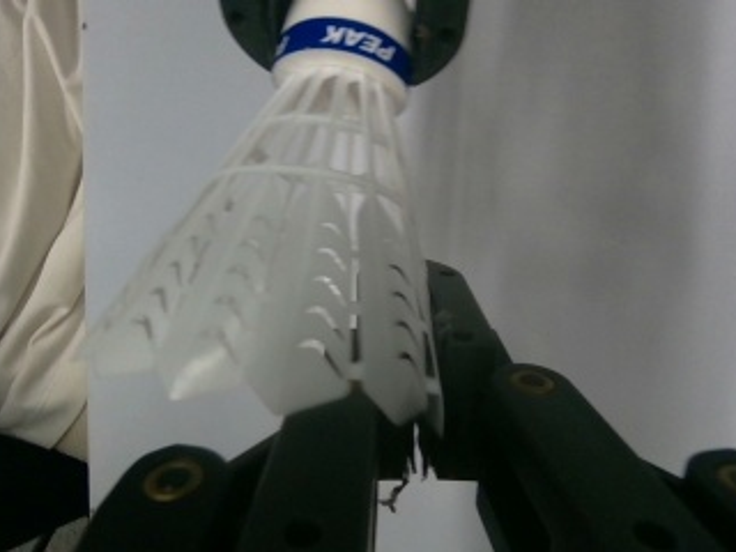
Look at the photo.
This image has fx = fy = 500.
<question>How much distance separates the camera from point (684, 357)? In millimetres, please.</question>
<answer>about 187 millimetres</answer>
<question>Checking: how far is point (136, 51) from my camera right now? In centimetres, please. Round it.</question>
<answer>about 20 centimetres</answer>
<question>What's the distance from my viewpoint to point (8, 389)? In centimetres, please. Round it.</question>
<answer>about 26 centimetres</answer>
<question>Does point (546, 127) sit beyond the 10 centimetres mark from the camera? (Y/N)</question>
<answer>Y</answer>
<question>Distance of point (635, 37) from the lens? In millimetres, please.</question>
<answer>about 181 millimetres</answer>
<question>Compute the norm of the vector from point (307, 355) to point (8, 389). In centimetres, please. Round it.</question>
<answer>about 27 centimetres</answer>
